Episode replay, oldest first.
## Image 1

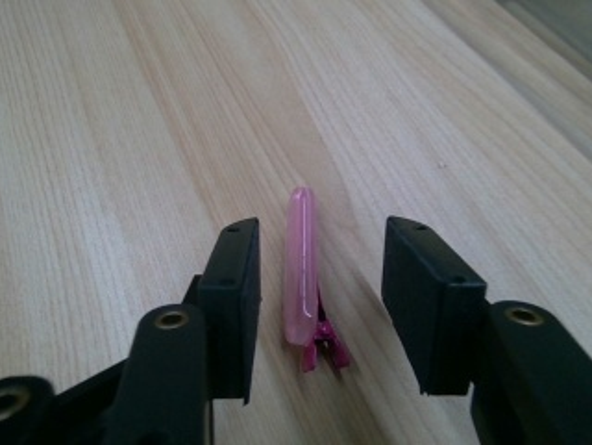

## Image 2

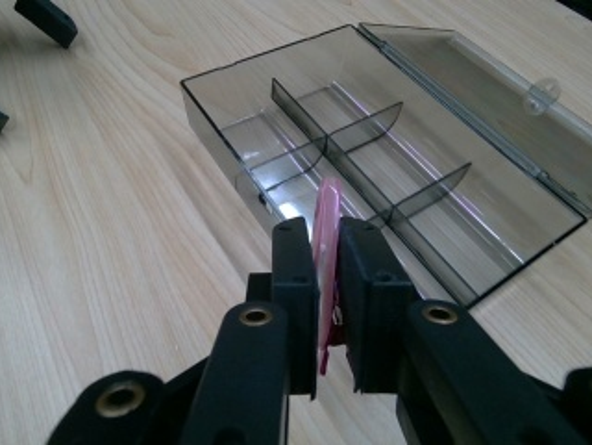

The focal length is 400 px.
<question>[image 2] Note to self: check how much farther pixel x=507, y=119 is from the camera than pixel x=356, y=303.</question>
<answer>~21.5 centimetres</answer>
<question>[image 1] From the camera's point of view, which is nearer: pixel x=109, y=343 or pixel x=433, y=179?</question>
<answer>pixel x=109, y=343</answer>
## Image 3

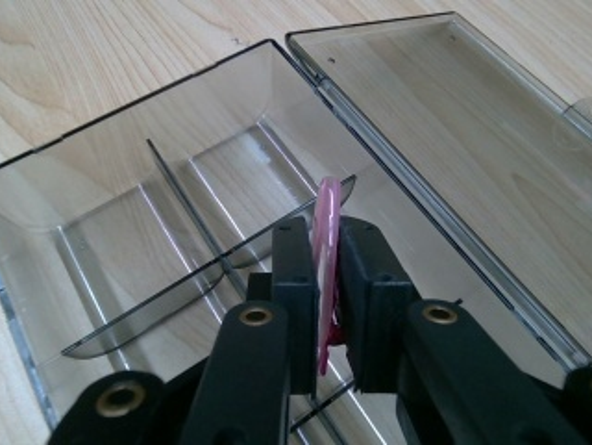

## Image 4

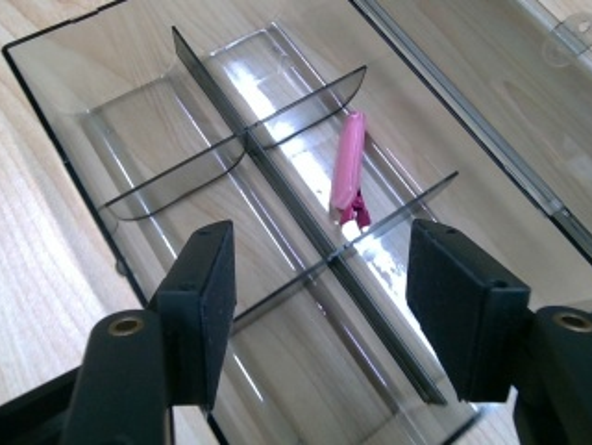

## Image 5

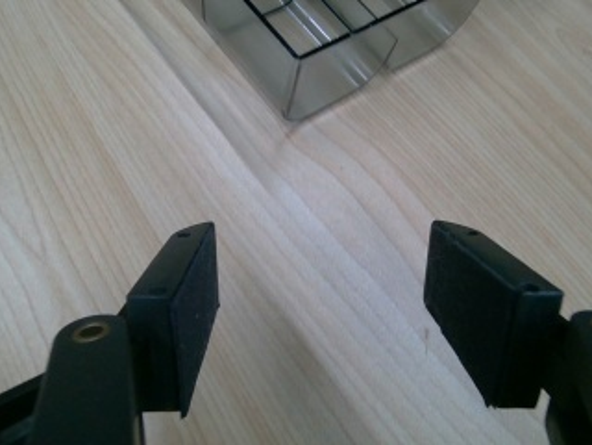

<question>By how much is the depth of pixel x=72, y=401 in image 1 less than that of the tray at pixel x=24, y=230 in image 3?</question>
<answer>10.7 centimetres</answer>
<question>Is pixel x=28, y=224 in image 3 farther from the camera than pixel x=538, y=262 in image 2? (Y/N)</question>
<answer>N</answer>
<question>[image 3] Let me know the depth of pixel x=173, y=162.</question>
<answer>~18.5 centimetres</answer>
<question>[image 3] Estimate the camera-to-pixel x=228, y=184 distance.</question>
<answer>~18.2 centimetres</answer>
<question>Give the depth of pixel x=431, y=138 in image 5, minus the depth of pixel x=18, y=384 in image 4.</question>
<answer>5.2 centimetres</answer>
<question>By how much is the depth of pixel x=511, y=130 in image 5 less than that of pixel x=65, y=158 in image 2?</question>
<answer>4.0 centimetres</answer>
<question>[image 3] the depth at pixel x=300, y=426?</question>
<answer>~14.0 centimetres</answer>
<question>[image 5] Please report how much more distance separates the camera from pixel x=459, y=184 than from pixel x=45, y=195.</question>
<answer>~3.7 centimetres</answer>
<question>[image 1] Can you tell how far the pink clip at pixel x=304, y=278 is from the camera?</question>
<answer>~11.2 centimetres</answer>
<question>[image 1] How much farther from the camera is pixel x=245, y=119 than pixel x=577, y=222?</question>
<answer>~2.2 centimetres</answer>
